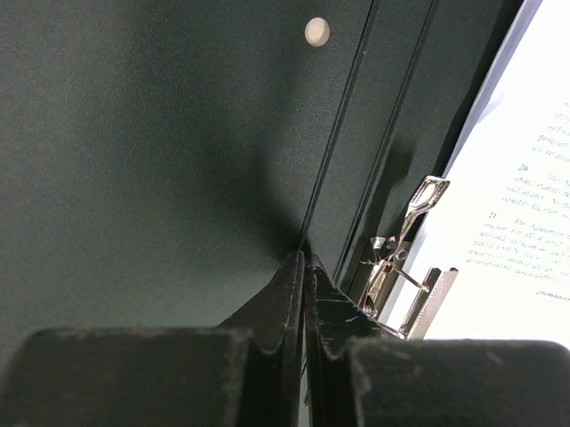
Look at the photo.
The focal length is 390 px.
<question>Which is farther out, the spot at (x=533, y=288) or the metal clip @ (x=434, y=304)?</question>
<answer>The spot at (x=533, y=288), I'd say.</answer>
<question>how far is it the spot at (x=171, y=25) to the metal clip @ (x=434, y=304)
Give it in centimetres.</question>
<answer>Estimated: 12.9 cm.</answer>
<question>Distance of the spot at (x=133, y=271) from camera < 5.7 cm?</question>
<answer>no</answer>
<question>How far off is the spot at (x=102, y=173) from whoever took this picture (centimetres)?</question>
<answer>That's 11.6 cm.</answer>
